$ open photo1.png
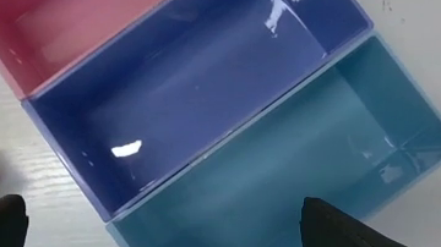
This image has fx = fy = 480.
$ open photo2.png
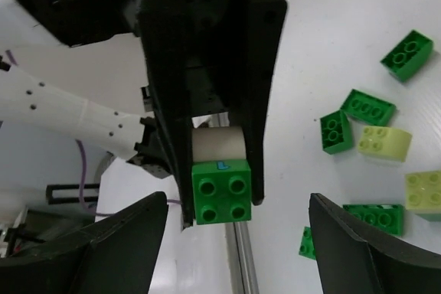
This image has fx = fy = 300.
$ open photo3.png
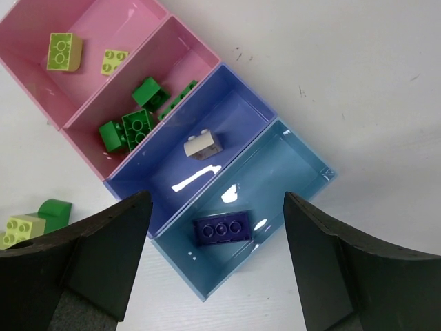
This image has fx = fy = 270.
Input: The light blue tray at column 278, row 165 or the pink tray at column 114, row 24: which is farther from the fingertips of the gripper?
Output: pink tray
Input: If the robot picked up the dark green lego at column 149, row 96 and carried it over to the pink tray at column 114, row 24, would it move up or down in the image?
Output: up
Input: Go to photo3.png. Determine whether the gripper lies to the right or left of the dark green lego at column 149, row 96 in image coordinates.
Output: right
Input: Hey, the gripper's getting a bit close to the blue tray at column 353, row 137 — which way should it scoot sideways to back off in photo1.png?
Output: left
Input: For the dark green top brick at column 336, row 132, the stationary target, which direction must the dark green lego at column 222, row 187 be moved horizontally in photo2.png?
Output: right
